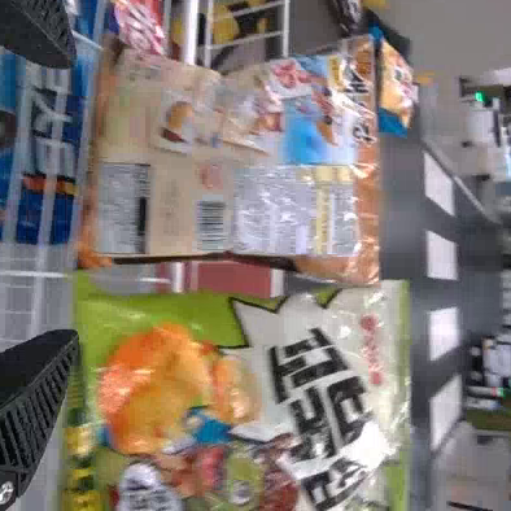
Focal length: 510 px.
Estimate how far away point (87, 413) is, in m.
0.300
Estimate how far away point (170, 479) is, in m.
0.297
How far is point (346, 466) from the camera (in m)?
0.311
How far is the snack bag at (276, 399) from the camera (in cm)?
31.6
